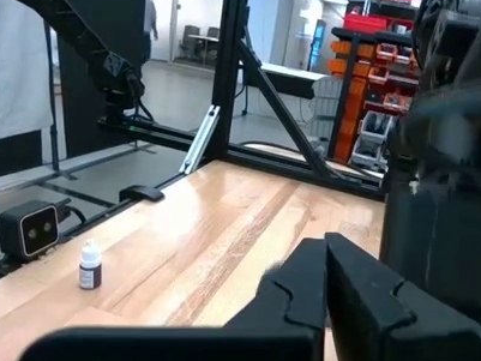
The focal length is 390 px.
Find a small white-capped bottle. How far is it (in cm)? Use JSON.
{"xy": [90, 263], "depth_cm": 35.8}
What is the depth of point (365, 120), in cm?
232.8
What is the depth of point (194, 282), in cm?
40.9
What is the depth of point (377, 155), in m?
2.30
